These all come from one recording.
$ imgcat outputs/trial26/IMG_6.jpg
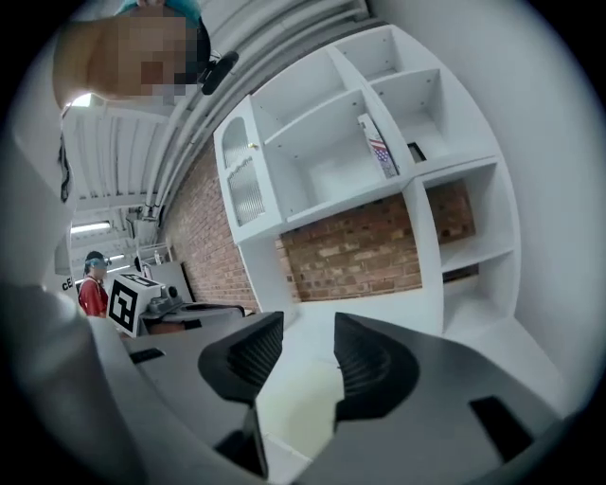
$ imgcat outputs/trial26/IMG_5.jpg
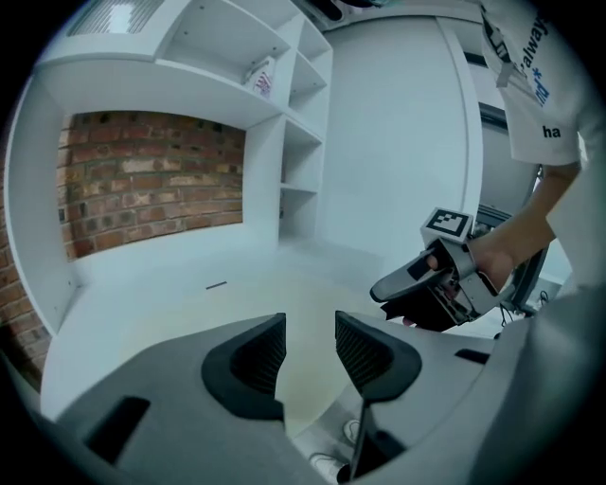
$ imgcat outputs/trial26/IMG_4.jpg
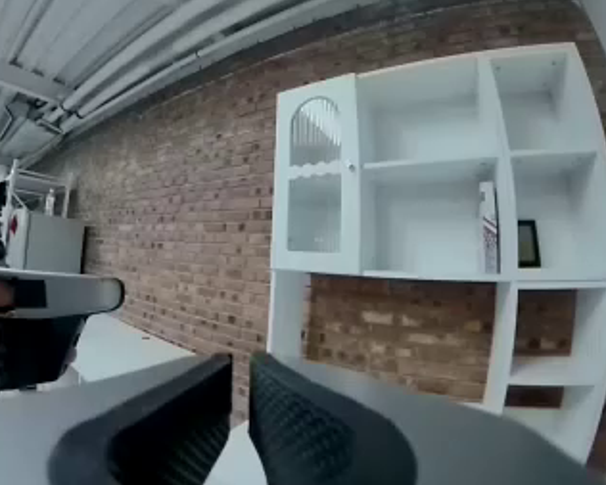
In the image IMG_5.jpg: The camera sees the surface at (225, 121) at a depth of 401 millimetres.
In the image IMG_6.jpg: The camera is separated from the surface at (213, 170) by 1171 millimetres.
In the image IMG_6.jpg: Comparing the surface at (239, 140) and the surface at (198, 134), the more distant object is the surface at (198, 134).
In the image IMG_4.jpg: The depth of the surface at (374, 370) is 1129 millimetres.
